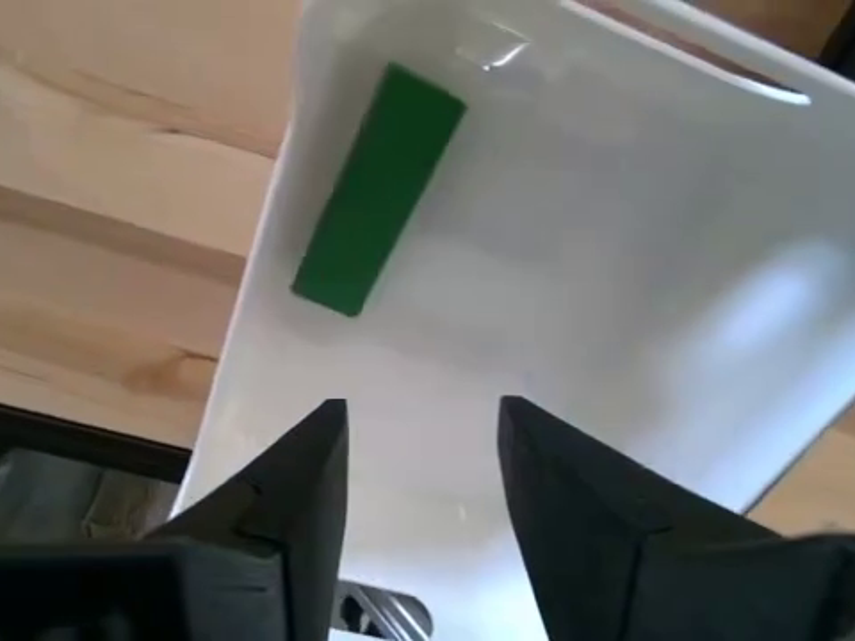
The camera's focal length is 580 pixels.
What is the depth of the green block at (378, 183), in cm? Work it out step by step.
Physical span: about 7.6 cm
Opposite edges: (319, 303), (428, 85)
Span in pixels = sqrt((428 - 319)^2 + (303 - 85)^2) = 244 px
Depth = focal length * physical span / span in pixels = 580 * 7.6 / 244 = 18.1 cm
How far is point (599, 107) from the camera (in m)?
0.166
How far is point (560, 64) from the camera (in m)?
0.161
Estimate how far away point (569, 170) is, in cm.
17.5
